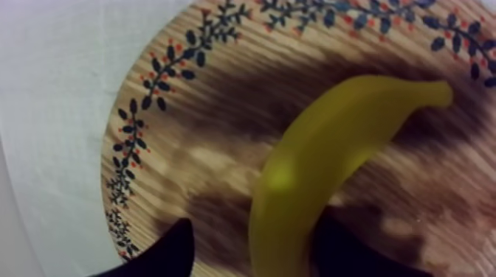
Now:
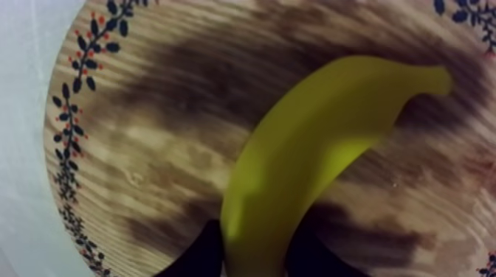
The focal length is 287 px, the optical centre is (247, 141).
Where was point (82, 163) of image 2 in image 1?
[139, 174]
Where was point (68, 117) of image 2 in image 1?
[132, 130]
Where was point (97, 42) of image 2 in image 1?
[172, 67]
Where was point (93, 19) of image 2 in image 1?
[170, 45]
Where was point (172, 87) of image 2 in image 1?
[239, 119]
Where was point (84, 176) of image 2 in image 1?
[139, 185]
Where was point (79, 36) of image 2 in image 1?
[154, 58]
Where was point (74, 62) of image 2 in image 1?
[146, 82]
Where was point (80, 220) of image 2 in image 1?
[127, 224]
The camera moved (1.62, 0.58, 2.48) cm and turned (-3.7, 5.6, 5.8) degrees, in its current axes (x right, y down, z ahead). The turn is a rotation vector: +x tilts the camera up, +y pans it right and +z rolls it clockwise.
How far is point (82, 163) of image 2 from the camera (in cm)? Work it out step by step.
Same point in image 1: (139, 174)
Lens distortion: too large to triangulate
Estimated depth ≈ 18.3 cm
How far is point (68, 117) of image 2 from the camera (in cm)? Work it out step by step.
Same point in image 1: (132, 130)
Lens distortion: too large to triangulate
Estimated depth ≈ 16.8 cm
